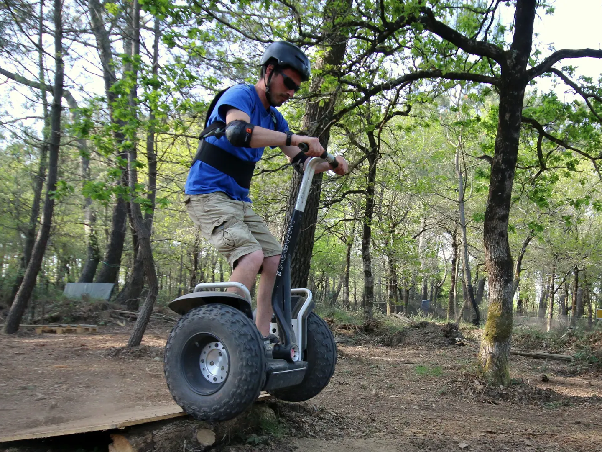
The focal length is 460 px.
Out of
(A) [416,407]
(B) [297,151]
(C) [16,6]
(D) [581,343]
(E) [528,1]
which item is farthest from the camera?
(D) [581,343]

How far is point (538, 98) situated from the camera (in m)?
8.79

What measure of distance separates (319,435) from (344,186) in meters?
7.37

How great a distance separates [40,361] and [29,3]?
6209mm

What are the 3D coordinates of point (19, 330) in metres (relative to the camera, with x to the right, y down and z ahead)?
(-6.57, 2.45, 10.92)

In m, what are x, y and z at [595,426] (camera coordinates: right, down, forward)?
(3.23, 2.19, 4.95)

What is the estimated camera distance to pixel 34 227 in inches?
594

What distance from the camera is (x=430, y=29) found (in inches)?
261

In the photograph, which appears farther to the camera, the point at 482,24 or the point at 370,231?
the point at 370,231

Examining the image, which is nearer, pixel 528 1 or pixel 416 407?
pixel 416 407

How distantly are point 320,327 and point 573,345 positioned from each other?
1139 cm

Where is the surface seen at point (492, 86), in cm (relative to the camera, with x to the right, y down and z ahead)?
(370, -269, 881)

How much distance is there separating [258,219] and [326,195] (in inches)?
355

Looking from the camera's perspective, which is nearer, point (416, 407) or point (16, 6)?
point (416, 407)

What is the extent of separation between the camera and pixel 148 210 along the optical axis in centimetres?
640

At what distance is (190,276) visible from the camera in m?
31.6

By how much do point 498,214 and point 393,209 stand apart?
38.3 ft

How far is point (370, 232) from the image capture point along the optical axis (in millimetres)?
15328

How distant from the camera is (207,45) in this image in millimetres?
6862

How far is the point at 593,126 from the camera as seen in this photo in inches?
332

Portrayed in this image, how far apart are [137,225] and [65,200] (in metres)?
12.5

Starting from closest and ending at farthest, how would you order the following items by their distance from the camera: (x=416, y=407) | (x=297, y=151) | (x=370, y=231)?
(x=297, y=151), (x=416, y=407), (x=370, y=231)

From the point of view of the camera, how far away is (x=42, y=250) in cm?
1015
